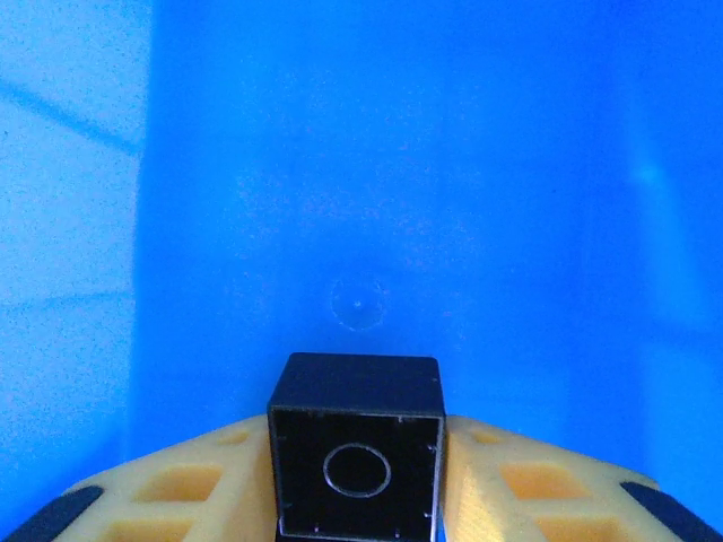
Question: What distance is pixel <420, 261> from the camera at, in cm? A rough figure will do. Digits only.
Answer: 12

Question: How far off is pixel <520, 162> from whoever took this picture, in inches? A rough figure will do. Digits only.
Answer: 5

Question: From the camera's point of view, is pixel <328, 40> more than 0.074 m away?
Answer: Yes

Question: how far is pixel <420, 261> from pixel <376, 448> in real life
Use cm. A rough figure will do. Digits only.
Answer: 6

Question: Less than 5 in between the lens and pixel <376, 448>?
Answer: Yes

